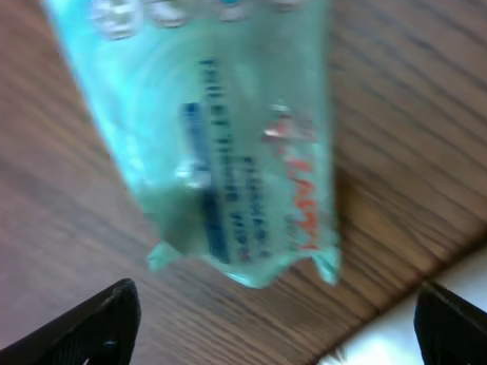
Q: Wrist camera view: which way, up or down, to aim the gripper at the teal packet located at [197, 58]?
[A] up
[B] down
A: A
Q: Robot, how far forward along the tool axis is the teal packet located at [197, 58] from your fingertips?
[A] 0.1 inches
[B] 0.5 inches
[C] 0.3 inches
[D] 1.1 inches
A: D
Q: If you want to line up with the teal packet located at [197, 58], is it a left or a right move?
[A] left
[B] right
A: A
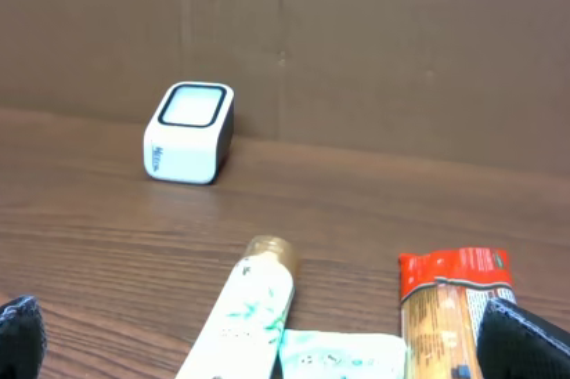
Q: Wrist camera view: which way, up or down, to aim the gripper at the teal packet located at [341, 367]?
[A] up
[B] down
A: B
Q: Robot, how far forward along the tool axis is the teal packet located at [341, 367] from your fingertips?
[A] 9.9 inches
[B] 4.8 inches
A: B
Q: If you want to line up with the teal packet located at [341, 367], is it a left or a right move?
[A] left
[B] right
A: B
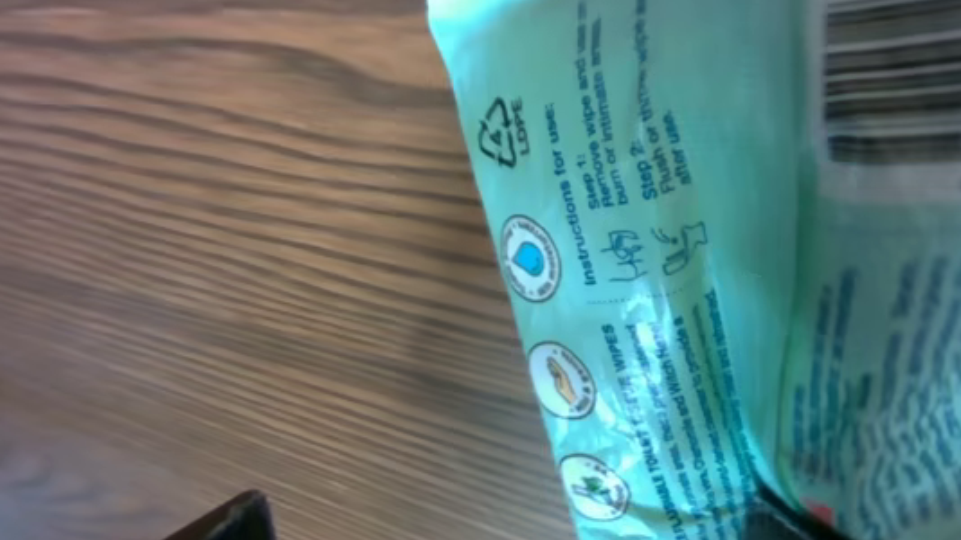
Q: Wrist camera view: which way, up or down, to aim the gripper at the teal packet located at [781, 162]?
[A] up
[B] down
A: A
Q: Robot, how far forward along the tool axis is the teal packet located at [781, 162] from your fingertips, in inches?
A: 0.4 inches
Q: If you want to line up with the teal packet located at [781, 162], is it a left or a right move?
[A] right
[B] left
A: A
